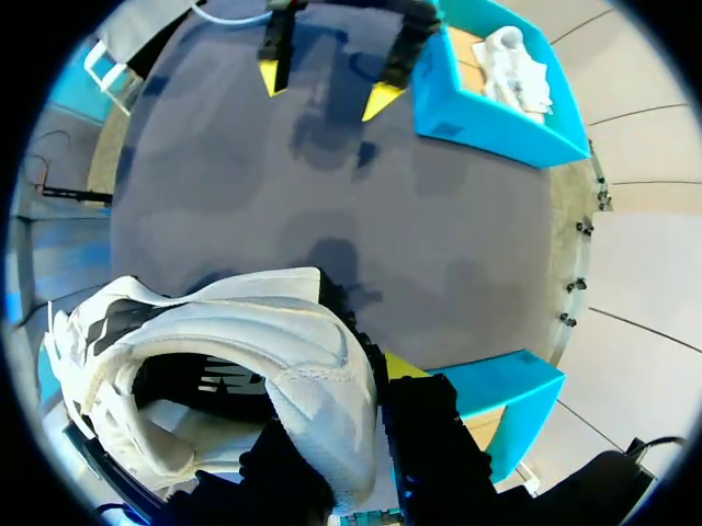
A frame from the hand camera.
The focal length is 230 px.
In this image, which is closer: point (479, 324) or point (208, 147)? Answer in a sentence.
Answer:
Point (208, 147) is closest.
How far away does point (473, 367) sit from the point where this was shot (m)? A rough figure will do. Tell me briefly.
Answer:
Around 0.38 m.
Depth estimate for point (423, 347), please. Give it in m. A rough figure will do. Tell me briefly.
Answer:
Maybe 0.38 m.
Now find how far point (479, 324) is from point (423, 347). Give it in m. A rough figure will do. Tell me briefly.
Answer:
roughly 0.12 m
